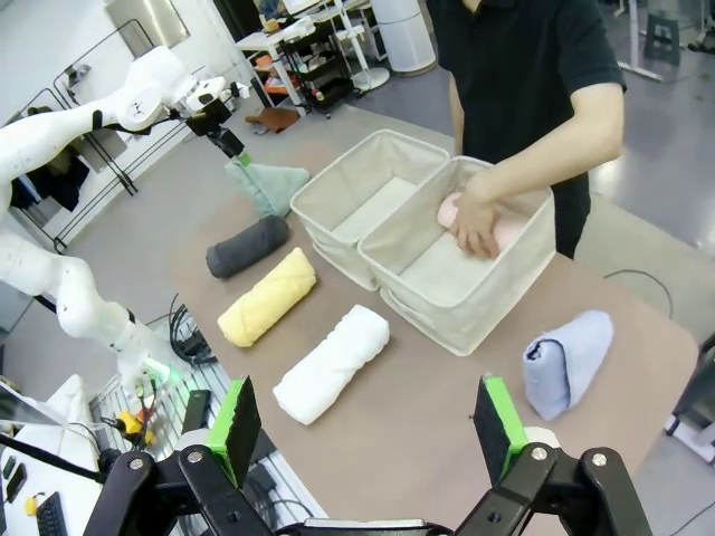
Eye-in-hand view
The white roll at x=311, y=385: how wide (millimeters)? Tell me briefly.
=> About 74 millimeters, judging by the image.
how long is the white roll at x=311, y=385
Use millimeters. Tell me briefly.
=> Roughly 213 millimeters.
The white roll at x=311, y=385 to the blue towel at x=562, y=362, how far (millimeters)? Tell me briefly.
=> It comes to 371 millimeters.
